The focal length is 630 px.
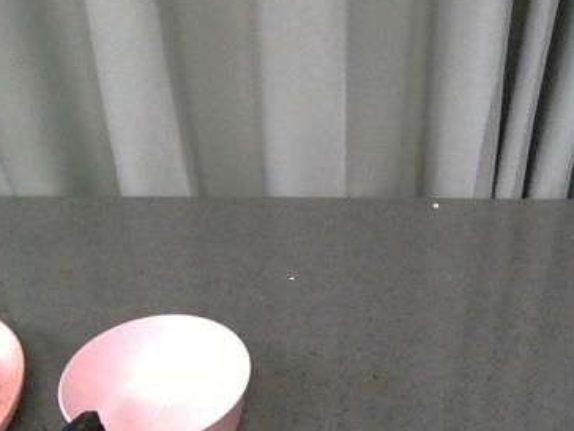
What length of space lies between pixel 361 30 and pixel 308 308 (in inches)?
11.26

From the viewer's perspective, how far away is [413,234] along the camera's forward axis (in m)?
0.649

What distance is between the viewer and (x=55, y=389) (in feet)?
1.474

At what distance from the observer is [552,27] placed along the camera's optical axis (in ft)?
1.987

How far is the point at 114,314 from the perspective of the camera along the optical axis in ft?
1.747

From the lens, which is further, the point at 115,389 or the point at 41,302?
the point at 41,302

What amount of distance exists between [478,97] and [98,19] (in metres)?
0.391

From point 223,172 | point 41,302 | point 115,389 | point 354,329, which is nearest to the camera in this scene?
point 115,389

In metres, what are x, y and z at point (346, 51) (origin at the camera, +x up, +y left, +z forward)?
(0.161, -0.059, 0.643)

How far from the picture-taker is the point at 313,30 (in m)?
0.642

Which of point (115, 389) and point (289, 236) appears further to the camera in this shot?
point (289, 236)

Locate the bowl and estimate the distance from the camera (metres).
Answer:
(156,393), 0.434 metres

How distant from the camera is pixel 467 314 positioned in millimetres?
516

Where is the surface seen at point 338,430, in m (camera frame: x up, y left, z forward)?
(-0.142, -0.034, 0.404)

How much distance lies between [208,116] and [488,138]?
0.308 metres

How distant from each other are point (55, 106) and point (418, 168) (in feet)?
1.376

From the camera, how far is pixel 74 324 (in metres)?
0.522

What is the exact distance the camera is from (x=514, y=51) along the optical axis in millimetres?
633
